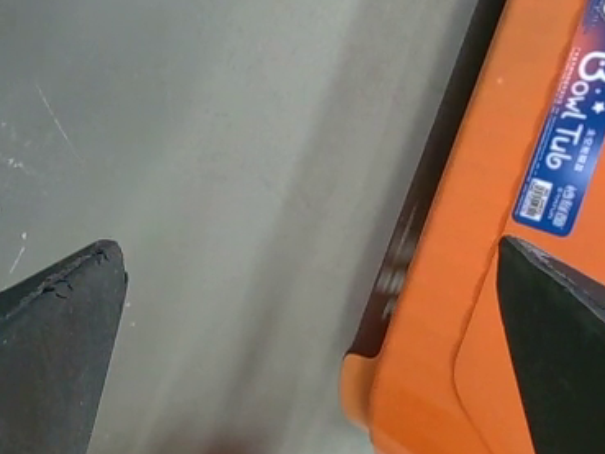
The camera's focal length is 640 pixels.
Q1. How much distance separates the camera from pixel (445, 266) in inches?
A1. Roughly 12.4 inches

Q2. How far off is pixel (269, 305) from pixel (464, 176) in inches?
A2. Roughly 4.6 inches

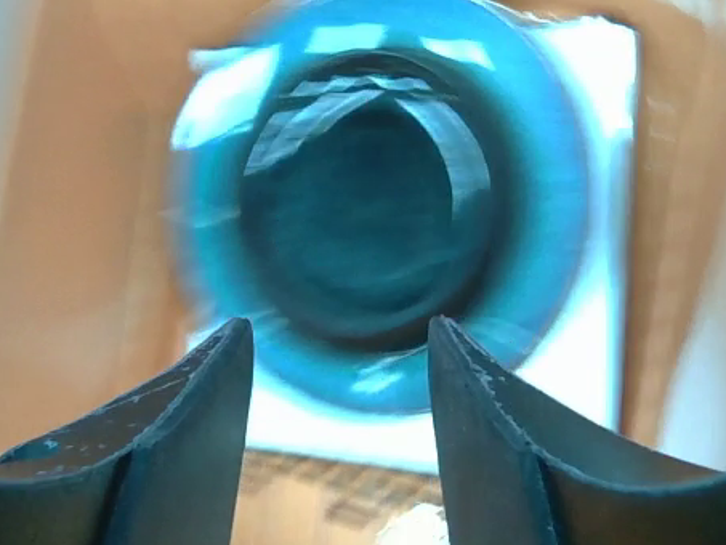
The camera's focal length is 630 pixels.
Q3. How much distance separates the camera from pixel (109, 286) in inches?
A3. Roughly 12.3 inches

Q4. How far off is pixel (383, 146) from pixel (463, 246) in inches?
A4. Roughly 2.4 inches

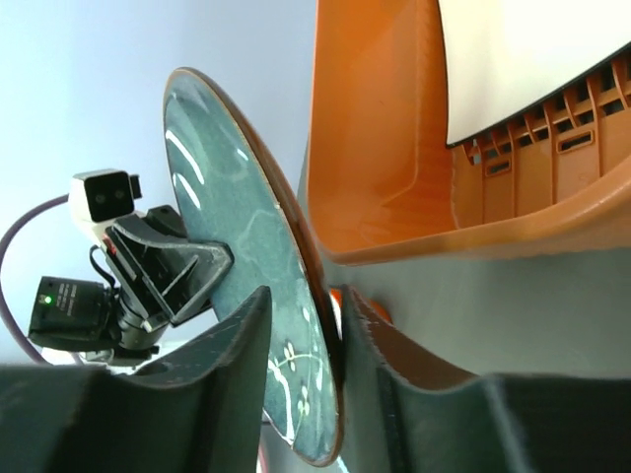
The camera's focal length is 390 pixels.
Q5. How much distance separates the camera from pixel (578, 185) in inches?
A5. Roughly 10.2 inches

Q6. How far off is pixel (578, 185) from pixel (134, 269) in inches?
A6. Roughly 13.0 inches

